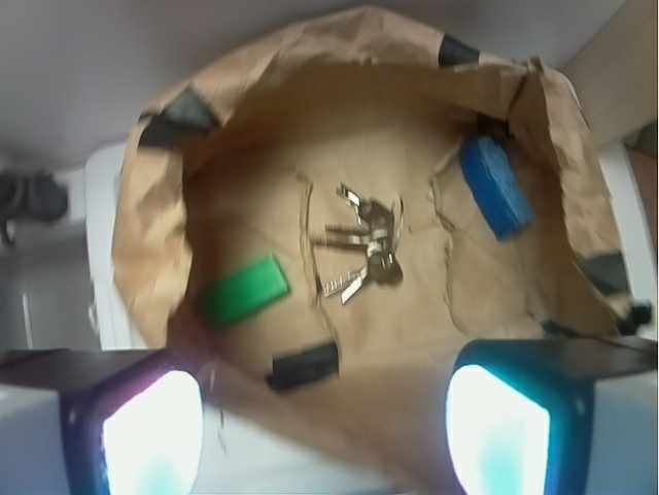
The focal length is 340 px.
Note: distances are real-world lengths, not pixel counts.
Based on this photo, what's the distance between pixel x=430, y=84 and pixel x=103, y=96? 21.2 cm
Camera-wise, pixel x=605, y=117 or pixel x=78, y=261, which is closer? That would be pixel x=605, y=117.
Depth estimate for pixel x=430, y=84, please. Close to 20.0 cm.
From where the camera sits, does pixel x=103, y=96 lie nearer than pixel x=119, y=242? no
